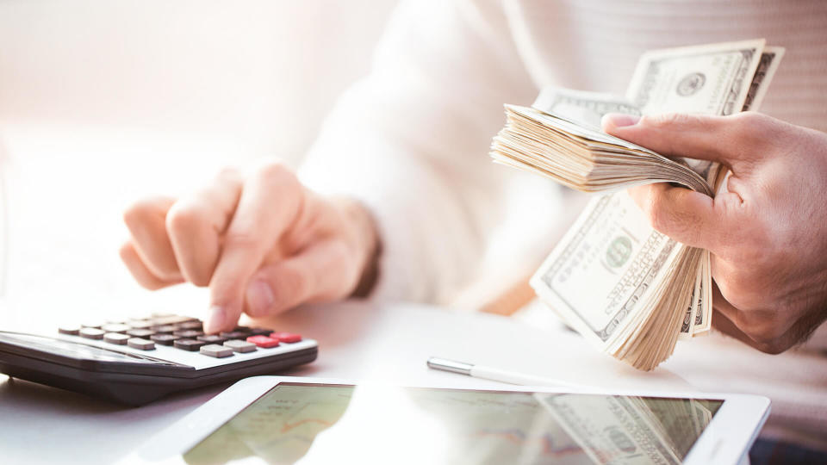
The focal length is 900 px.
Depth reading at point x=606, y=151?
Options: 62.6 cm | 38.3 cm
38.3 cm
Calculate the distance from the pen near x=497, y=374 to point x=690, y=257.
Options: 5.9 cm | 21.5 cm | 3.1 cm | 11.2 cm
11.2 cm
How much farther from the viewer is point x=796, y=104 than point x=136, y=220?
Options: 8.7 cm | 3.9 cm | 5.9 cm | 2.7 cm
8.7 cm
Point x=136, y=220 from point x=606, y=151, distance?
Options: 49.5 cm | 28.5 cm
28.5 cm
Along the viewing direction, how far away is the pen near x=497, y=374?
Options: 45.4 cm | 204.1 cm | 96.3 cm
45.4 cm
Give me the depth of point x=690, y=257.
Options: 44.3 cm | 20.2 cm | 97.3 cm
44.3 cm
